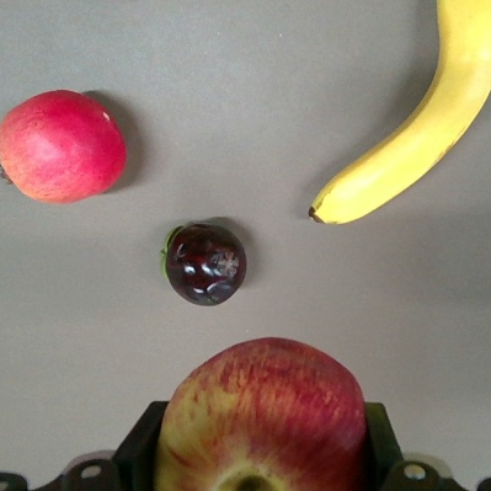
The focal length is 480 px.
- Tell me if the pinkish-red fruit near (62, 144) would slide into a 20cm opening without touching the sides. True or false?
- True
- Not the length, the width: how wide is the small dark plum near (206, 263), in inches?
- 2.3in
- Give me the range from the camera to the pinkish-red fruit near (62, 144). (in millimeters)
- 301mm
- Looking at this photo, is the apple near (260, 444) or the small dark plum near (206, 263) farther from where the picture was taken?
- The small dark plum
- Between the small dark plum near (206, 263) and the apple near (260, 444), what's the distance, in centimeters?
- 22.8cm
